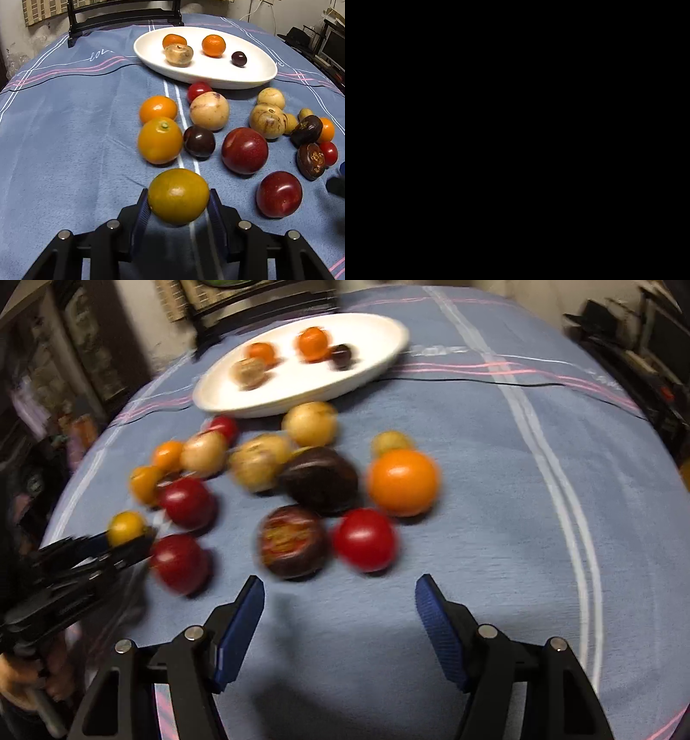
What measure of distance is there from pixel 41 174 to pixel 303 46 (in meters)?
1.553

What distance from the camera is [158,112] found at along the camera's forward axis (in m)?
0.154

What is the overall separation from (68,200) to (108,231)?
0.077 meters

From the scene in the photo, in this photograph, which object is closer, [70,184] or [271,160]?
[70,184]

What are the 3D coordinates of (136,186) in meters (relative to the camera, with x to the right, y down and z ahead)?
(-0.029, 0.038, 0.132)

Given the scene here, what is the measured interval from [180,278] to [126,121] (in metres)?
0.154

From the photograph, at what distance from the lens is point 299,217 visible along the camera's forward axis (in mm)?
110

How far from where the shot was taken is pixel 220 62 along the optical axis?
0.282m

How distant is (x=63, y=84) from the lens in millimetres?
228

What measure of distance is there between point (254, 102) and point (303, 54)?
1199 mm

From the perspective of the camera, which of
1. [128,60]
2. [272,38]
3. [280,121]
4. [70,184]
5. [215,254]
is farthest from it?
[272,38]

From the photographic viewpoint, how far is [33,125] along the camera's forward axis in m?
0.174

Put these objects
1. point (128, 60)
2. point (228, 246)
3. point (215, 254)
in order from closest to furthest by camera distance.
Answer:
point (228, 246), point (215, 254), point (128, 60)

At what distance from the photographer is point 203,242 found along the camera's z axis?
10.5 cm

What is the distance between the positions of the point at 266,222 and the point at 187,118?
133 mm

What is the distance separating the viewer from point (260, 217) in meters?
0.115

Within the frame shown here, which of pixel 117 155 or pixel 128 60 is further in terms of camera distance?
pixel 128 60

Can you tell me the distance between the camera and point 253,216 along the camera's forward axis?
0.382 ft

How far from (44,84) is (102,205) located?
0.845ft

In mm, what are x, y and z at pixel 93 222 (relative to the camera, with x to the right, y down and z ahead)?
(-62, 63, 109)

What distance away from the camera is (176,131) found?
130mm

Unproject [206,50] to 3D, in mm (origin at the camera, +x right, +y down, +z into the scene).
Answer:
(62, -167, 281)

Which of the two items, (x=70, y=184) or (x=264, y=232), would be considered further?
(x=70, y=184)
